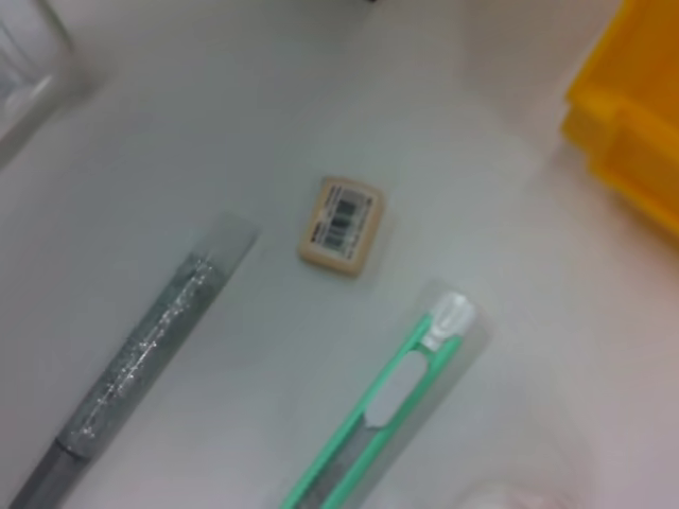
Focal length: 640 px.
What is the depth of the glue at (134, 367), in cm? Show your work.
Actual size: about 1.7 cm
Endpoints: (115, 354), (154, 382)
Size in the image = sqrt((154 - 115)^2 + (382 - 354)^2) = 48 px
Distance from the camera = focal length * actual size / size in the image = 640 * 1.7 / 48 = 22.7 cm
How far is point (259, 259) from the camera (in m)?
0.234
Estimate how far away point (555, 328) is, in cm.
21.8
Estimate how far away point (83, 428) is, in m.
0.221
